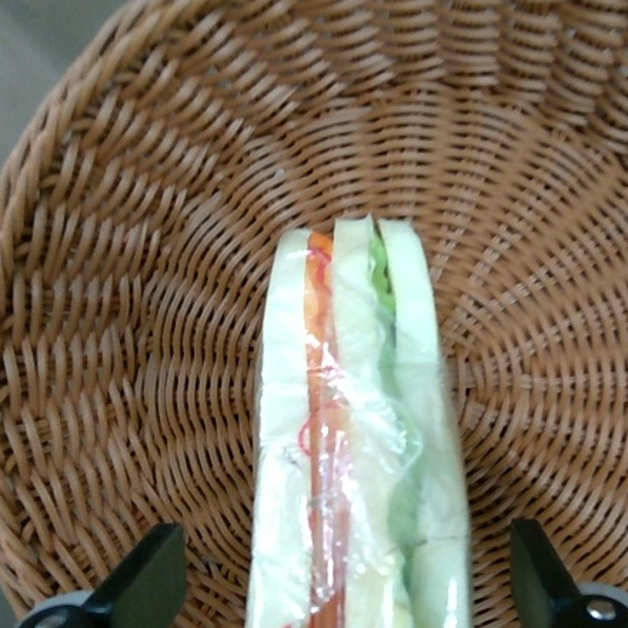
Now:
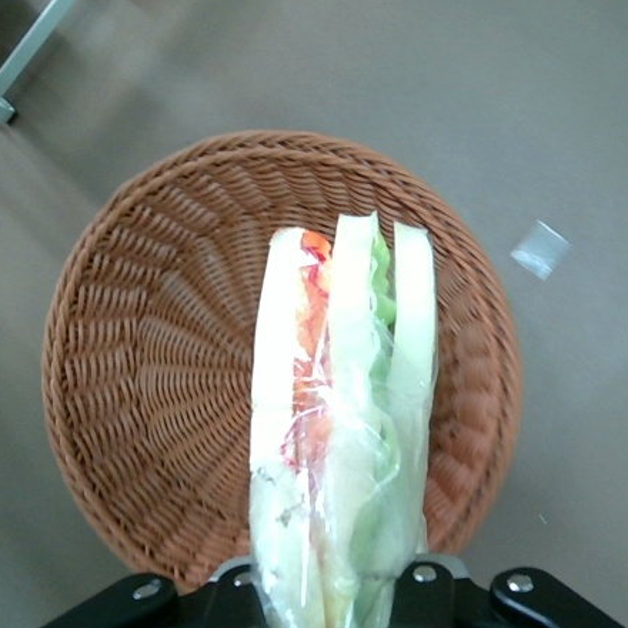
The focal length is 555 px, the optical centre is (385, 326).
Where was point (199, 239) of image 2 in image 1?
[256, 139]
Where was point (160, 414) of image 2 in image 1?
[179, 447]
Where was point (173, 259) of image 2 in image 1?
[210, 172]
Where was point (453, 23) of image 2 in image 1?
out of view
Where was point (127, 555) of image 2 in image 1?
out of view
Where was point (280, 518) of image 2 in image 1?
moved
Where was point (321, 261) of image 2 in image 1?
moved
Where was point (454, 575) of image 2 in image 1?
on the gripper
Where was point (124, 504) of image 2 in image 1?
hidden
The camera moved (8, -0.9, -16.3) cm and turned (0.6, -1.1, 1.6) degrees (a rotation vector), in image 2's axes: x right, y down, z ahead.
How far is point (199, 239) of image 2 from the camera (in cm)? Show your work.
Same point in image 1: (256, 139)
Lens distortion: small
Corrected for the turn = (256, 139) rotated by (-0.6, 1.1, -1.6) degrees = (263, 150)
Parallax in y = 150 - 239 = -89 px
Pixels from centre = 150 - 326 = -176 px
Depth = (focal length * move down - pixels from centre * move ahead) / parallax = (555 * (-0.9) - (-176) * (-16.3)) / (-89) = (-499.5 - 2868.8) / (-89) = -3368.3 / (-89) = 37.8 cm
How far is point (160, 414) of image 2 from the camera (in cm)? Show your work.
Same point in image 1: (179, 447)
Lens distortion: small
Corrected for the turn = (179, 447) rotated by (-0.6, 1.1, -1.6) degrees = (194, 458)
Parallax in y = 458 - 414 = 44 px
Pixels from centre = 458 - 326 = 132 px
Depth = (focal length * move down - pixels from centre * move ahead) / parallax = (555 * (-0.9) - 132 * (-16.3)) / 44 = (-499.5 - (-2151.6)) / 44 = 1652.1 / 44 = 37.5 cm
